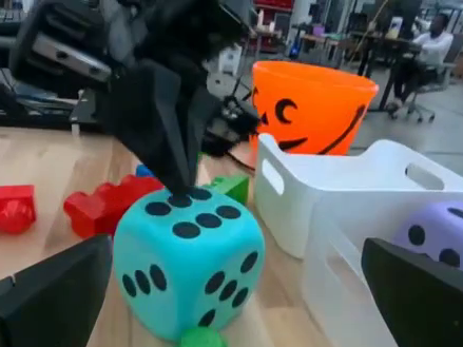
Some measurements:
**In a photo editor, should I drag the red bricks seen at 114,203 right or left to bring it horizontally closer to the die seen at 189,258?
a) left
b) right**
b

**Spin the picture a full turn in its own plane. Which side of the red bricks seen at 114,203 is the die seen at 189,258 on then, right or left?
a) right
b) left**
a

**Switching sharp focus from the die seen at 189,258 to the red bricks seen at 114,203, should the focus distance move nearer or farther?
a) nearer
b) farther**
b

